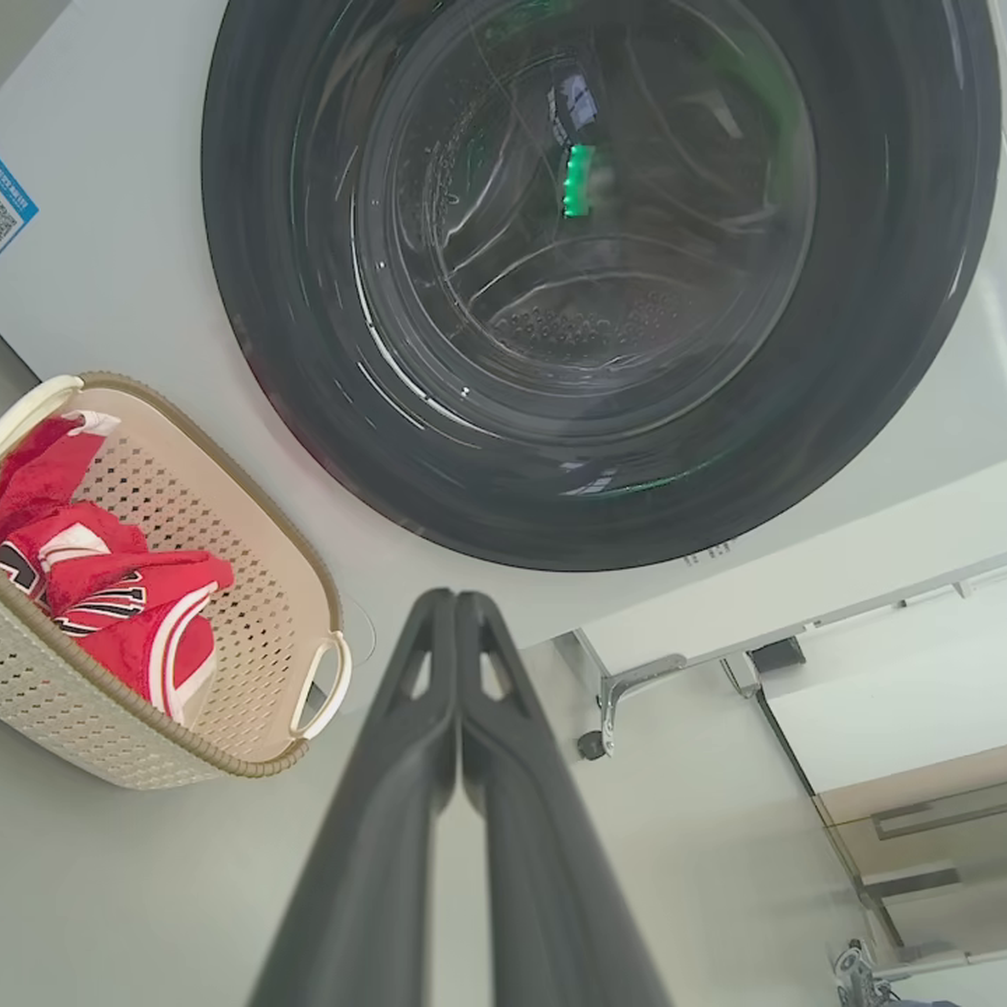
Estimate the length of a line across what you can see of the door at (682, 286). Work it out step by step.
True size ≈ 48.8 cm
Edge pixels: (218, 286), (968, 286)
Size in pixels = 968 − 218 = 750 px
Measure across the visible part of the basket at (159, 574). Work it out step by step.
True size ≈ 24.3 cm
Edge pixels: (33, 740), (241, 468)
Size in pixels = √((241 − 33)² + (740 − 468)²) = 342 px
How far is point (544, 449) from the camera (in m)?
0.521
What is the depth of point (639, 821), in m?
1.353
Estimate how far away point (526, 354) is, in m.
0.540
